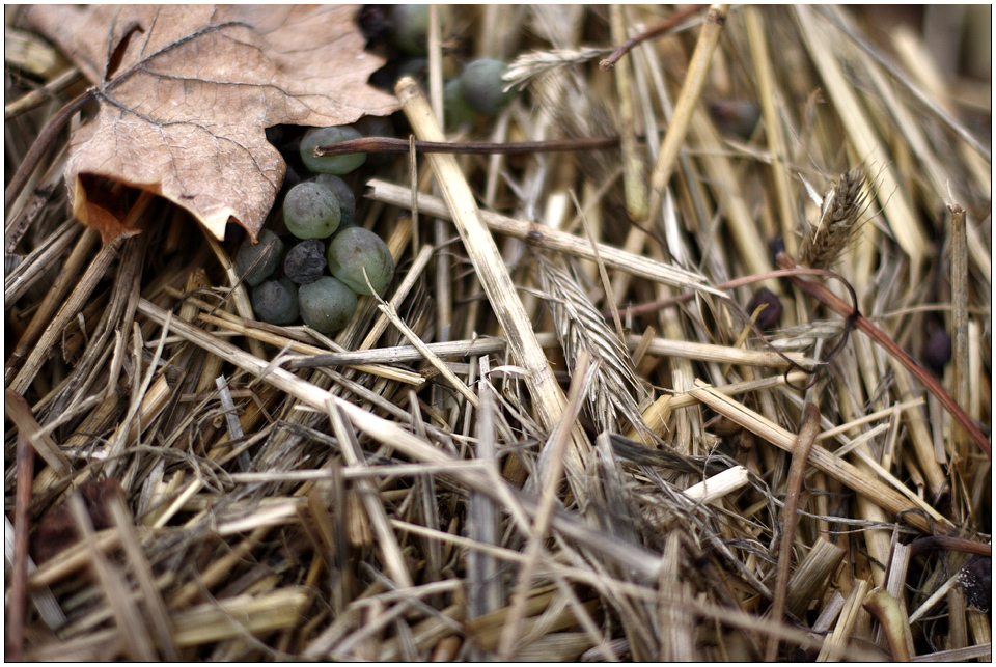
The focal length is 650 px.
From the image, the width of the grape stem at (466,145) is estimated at 0.2 centimeters.
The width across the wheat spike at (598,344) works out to 1.0 centimeters.
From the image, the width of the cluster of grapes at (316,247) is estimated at 2.8 centimeters.
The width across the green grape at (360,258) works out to 1.4 centimeters.
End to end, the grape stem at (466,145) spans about 6.3 centimeters.
